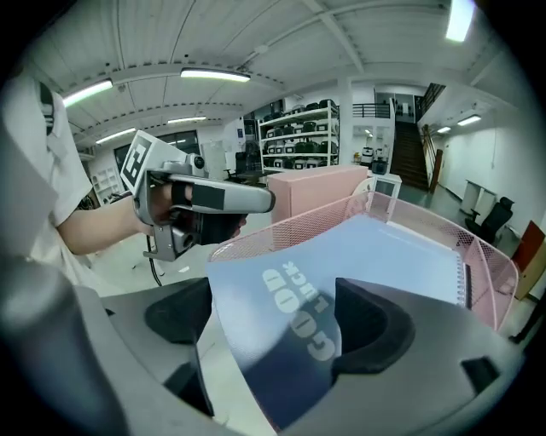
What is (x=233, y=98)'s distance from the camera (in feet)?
9.843

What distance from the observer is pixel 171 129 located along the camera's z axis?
3768 mm

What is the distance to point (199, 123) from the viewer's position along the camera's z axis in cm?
437.0

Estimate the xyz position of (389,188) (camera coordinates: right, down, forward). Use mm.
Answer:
(3551, -827, 3027)

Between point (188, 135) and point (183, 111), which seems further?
point (188, 135)

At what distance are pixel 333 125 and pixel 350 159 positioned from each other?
75.6 centimetres

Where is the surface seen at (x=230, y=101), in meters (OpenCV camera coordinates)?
(-1.288, -3.669, 3.223)

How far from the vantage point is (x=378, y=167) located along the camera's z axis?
1674 mm

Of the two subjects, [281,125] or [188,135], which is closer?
[281,125]

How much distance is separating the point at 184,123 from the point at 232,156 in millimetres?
2629

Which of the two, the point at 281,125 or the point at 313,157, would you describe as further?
the point at 281,125

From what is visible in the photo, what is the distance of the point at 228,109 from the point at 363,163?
6.368 m

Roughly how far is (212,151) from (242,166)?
2401 millimetres

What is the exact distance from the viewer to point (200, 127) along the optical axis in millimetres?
4608

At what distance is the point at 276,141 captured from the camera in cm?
343.2

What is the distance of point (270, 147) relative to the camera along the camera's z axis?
11.403ft

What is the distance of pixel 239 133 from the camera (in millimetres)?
5831
